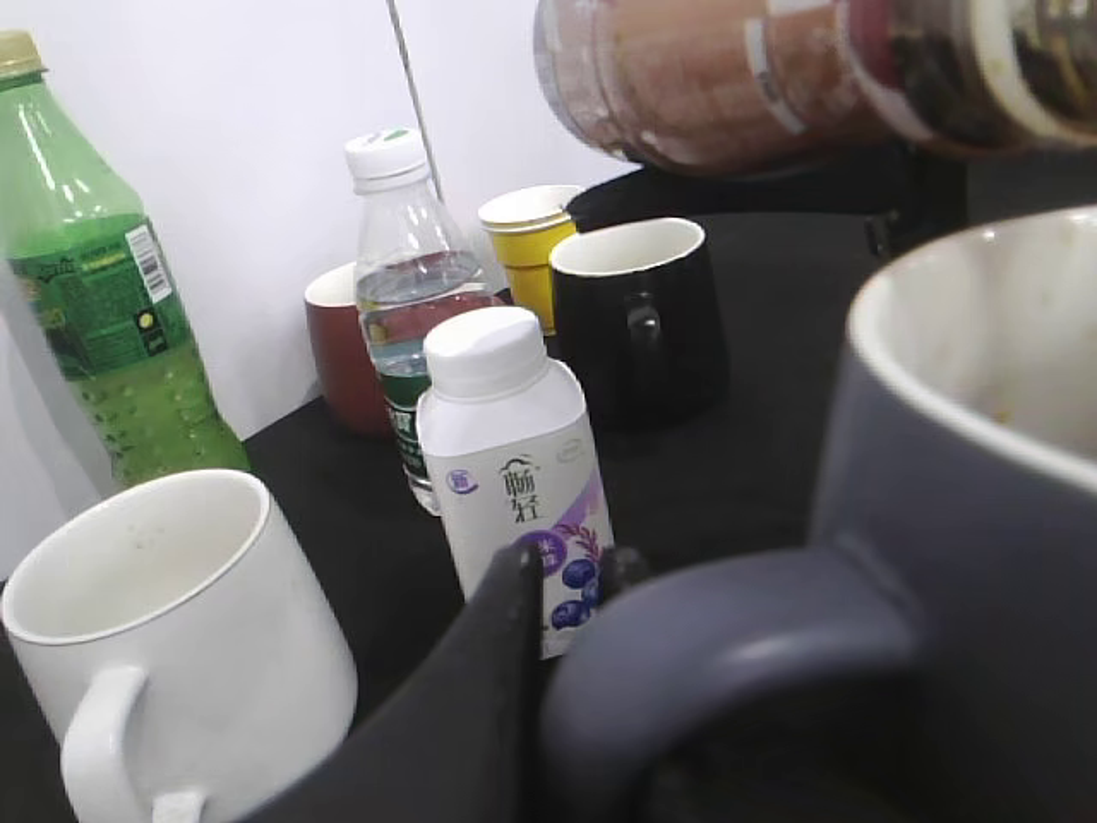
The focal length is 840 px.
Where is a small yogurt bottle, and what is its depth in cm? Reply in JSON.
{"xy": [506, 463], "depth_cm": 25.9}
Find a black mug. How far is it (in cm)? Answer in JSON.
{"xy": [633, 319], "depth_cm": 38.8}
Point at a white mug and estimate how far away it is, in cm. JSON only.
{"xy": [153, 633], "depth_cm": 22.0}
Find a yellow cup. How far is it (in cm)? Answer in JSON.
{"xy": [528, 232], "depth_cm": 50.6}
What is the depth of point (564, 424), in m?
0.262
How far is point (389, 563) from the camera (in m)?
0.351
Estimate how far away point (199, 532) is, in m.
0.287
